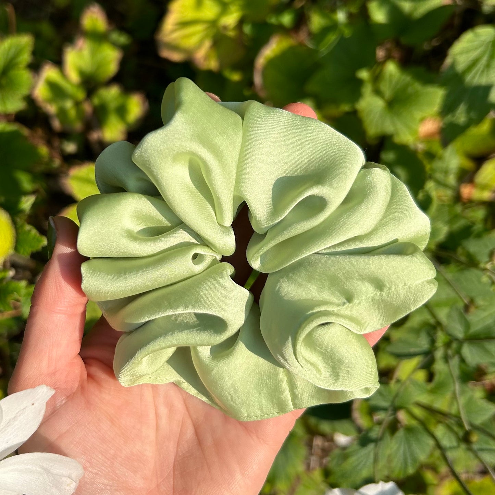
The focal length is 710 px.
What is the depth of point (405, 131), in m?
0.365
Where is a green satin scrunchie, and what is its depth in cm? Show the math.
Pixel: (293, 241)
Opposite edges: (90, 197), (409, 311)
Size in the image = √((409 - 90)² + (311 - 197)²) = 339 px
Physical size ≈ 12.9 cm
Depth = focal length × physical size / size in the image = 710 × 12.9 / 339 = 27.0 cm
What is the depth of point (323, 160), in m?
0.270
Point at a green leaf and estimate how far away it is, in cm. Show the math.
Pixel: (397, 103)
Opposite edges: (358, 112), (442, 93)
Size in the image = √((442 - 358)² + (112 - 93)²) = 86 px
Physical size ≈ 4.4 cm
Depth = focal length × physical size / size in the image = 710 × 4.4 / 86 = 36.3 cm
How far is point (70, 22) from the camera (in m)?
0.460
